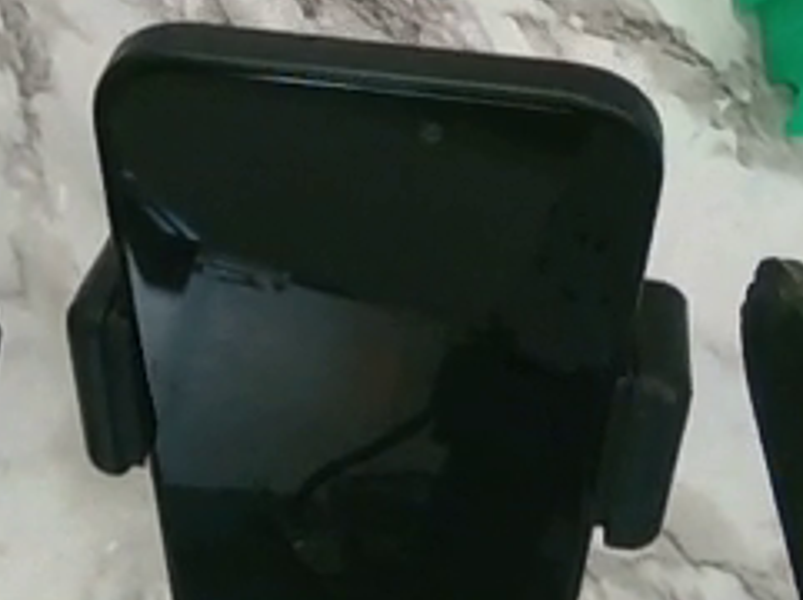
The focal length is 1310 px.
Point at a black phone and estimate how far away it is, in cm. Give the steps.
Location: (381, 245)
Edges: (132, 335), (615, 396)
Span in pixels = √((615 - 132)² + (396 - 335)²) = 487 px
Physical span ≈ 6.7 cm
Distance from the camera = focal length × physical span / span in pixels = 1310 × 6.7 / 487 = 18.0 cm
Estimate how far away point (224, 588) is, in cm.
21.7
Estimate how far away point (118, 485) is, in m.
0.386
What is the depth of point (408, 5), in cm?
44.0
